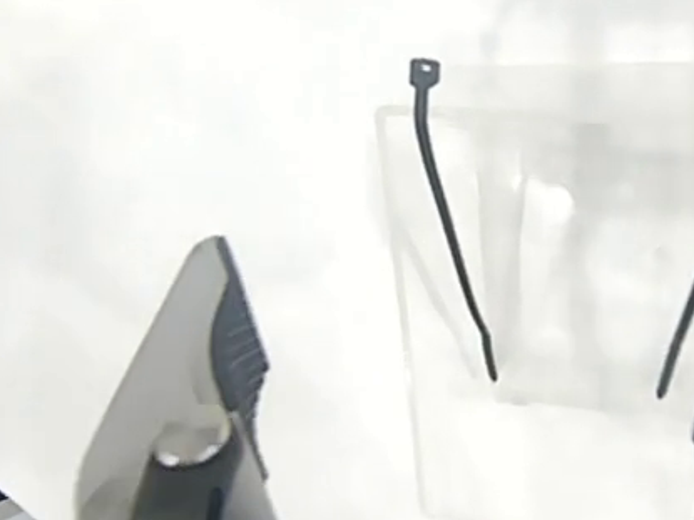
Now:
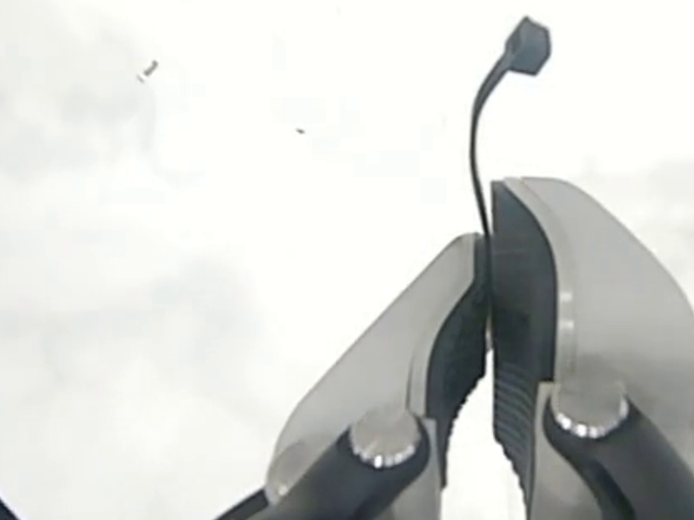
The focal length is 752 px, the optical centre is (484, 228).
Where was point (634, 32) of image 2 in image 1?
out of view
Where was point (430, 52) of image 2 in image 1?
out of view
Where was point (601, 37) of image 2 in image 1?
out of view
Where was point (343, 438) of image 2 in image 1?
moved
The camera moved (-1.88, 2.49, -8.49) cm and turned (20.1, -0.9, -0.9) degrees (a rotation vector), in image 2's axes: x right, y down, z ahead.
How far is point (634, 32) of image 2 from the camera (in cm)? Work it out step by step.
Same point in image 1: out of view, so can't triangulate
Depth by eye ≈ 24.6 cm
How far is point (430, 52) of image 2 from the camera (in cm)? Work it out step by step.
Same point in image 1: out of view, so can't triangulate
Depth by eye ≈ 26.9 cm
